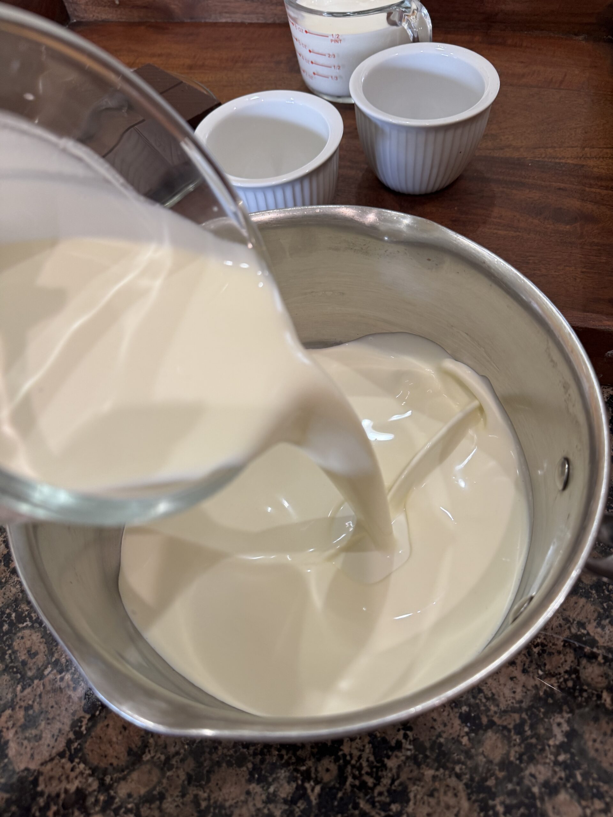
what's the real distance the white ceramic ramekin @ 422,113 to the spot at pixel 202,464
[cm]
31.6 cm.
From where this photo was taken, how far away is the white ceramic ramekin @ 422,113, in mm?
524 mm.
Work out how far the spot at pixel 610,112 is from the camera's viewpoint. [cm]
53.4 cm.
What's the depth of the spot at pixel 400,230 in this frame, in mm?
423 mm.
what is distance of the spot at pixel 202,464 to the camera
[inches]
12.6 in.
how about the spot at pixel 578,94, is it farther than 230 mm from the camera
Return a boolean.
True
